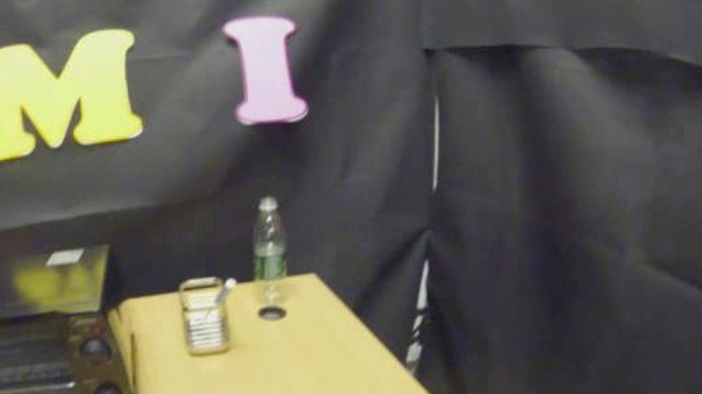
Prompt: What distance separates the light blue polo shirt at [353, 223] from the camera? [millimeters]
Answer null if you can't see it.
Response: null

